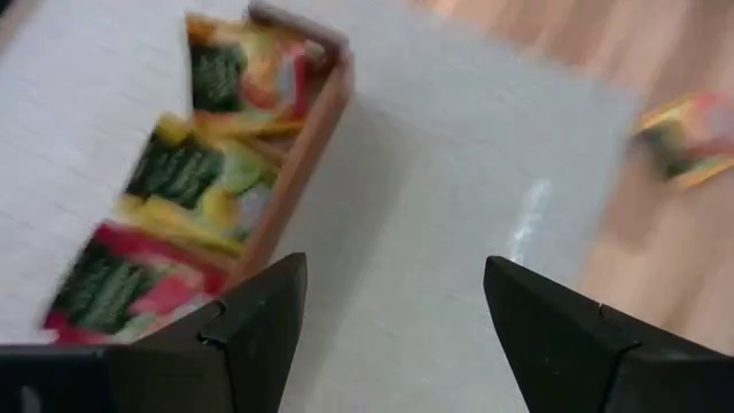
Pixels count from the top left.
Of the surface at (x=663, y=351) and the surface at (x=608, y=172), nearest the camera position is the surface at (x=663, y=351).
Of the surface at (x=520, y=146) and the surface at (x=182, y=263), nearest the camera position is the surface at (x=182, y=263).
The surface at (x=664, y=84) has a depth from the camera of 30.7 cm.
